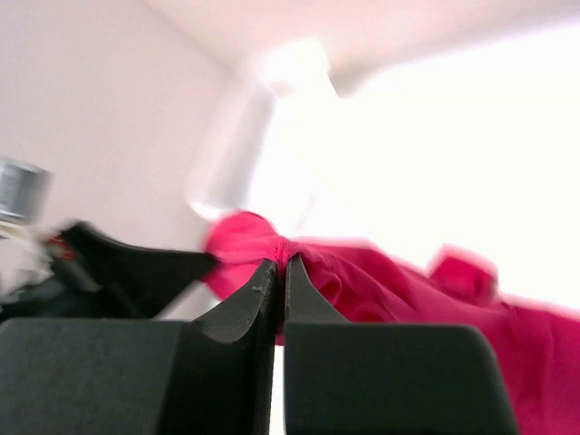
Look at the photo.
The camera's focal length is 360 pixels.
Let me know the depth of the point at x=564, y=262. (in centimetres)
37.5

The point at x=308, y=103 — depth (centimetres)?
79.3

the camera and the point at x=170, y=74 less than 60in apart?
Yes.

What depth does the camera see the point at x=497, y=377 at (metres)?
0.032

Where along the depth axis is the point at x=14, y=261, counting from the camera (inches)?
22.4

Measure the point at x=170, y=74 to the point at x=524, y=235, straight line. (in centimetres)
69.5

